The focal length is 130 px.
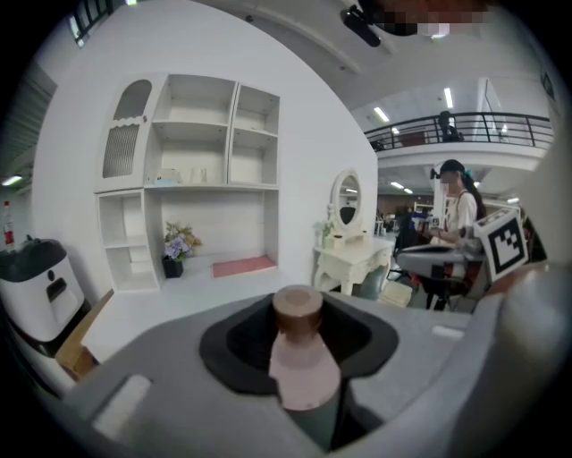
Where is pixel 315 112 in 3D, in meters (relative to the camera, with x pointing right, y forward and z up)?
(0.250, 1.057, 1.124)

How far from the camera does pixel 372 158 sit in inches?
68.13

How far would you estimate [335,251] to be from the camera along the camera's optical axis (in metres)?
1.14

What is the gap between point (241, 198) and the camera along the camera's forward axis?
87.4 centimetres

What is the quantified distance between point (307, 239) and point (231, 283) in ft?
2.52

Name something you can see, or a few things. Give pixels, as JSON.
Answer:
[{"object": "small bottle", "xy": [303, 368]}, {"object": "white table", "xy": [152, 309]}]

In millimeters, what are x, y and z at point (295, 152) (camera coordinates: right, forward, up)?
(51, 1018, 620)

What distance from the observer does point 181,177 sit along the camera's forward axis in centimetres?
64.4

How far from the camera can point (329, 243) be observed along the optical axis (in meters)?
1.21

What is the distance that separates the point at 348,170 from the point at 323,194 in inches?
16.23

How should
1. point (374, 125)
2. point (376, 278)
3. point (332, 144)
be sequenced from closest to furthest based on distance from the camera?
point (332, 144) → point (376, 278) → point (374, 125)

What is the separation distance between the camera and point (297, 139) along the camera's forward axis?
39.62 inches

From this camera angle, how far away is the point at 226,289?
590 millimetres

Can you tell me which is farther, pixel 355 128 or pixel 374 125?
pixel 374 125

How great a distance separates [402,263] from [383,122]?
5.12 meters

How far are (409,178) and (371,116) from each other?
260.0cm

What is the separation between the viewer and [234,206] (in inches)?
33.77

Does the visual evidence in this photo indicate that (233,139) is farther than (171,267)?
Yes
